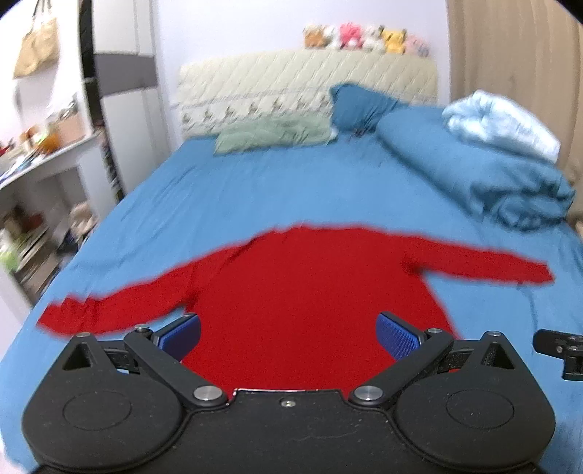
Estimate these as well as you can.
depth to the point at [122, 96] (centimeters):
109.8
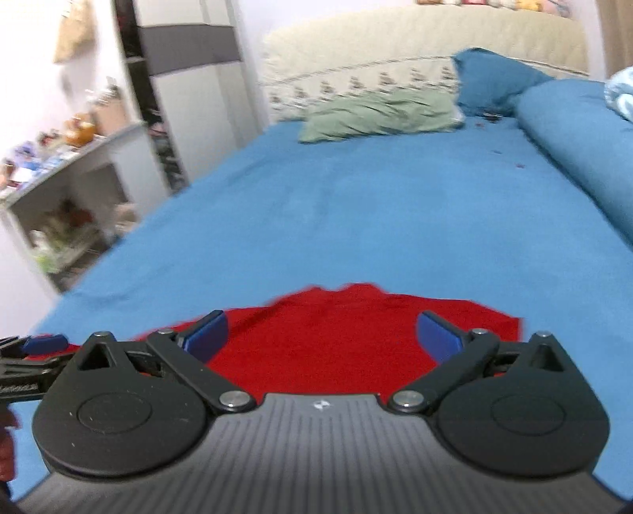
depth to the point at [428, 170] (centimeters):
72.5
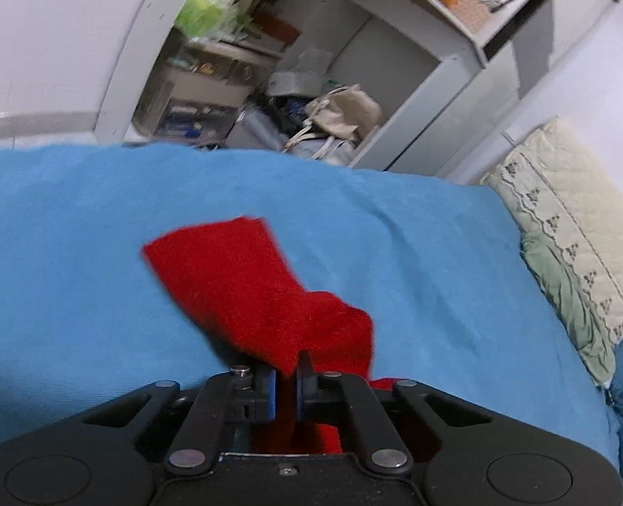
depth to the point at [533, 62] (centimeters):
100.7
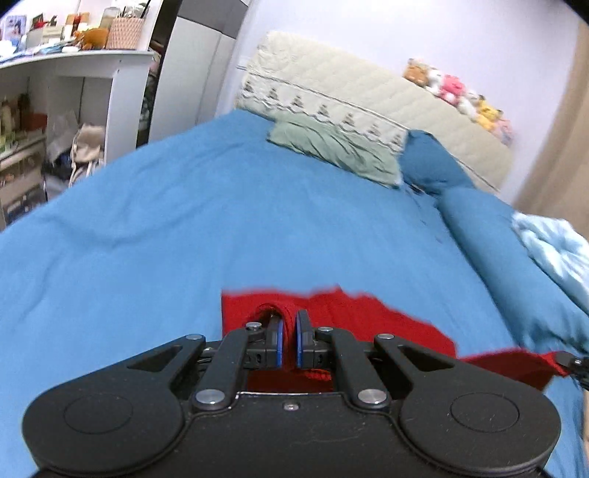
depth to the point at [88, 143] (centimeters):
69.1
